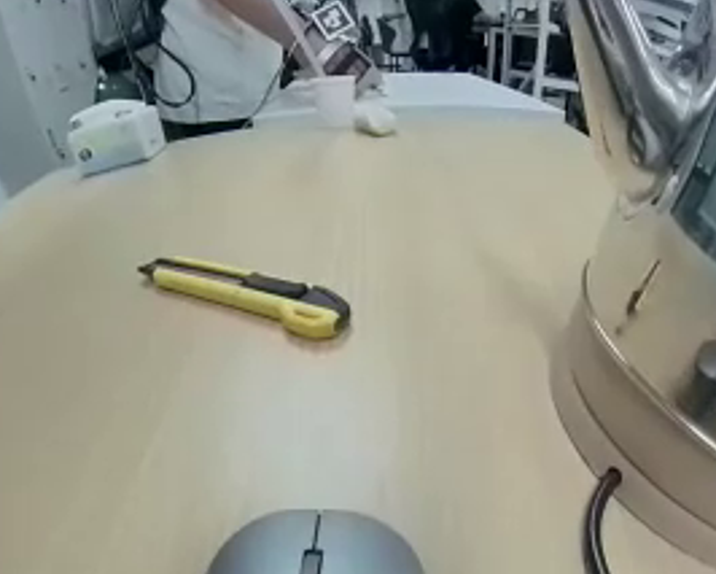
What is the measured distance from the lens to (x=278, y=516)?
9.0cm

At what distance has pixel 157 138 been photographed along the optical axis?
0.677 meters

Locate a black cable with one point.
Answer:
[596, 553]

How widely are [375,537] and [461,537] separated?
4.6 centimetres

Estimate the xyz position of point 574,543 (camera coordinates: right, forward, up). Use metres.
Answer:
(0.078, 0.113, -0.081)

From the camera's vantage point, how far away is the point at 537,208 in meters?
0.357

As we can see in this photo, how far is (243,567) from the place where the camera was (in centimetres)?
7.8

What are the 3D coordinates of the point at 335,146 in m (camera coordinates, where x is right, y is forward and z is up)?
(-0.028, 0.561, 0.186)

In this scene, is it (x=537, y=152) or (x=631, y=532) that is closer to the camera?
(x=631, y=532)

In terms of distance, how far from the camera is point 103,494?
0.425 feet

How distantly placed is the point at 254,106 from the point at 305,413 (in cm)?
91.1

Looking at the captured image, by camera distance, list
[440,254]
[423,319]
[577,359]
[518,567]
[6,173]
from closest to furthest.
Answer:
[518,567]
[577,359]
[423,319]
[440,254]
[6,173]

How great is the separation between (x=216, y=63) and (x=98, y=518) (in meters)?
0.953

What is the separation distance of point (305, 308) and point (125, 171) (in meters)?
0.561

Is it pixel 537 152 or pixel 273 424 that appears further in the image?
pixel 537 152

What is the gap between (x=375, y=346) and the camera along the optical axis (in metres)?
0.203

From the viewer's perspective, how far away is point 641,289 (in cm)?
13.0

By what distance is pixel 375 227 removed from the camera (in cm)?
32.5
